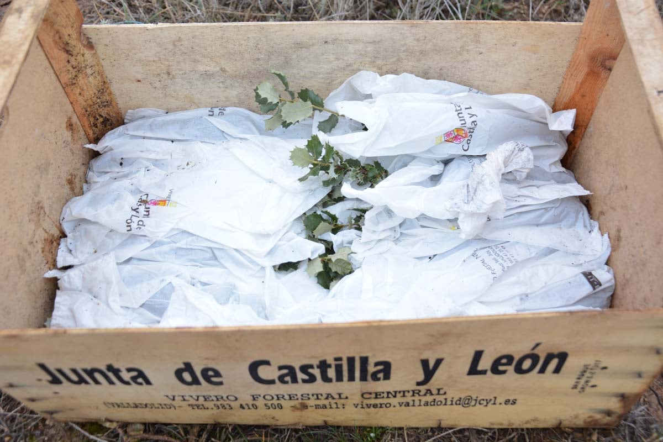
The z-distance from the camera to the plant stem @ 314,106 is 78.5 cm.
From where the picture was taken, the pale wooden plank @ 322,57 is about 80.1 cm away.
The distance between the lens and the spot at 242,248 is 73.2 cm.
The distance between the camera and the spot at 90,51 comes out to 78.9 cm.
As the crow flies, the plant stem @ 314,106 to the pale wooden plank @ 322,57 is 5.6 cm.
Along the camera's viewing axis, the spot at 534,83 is 80.5 cm out.
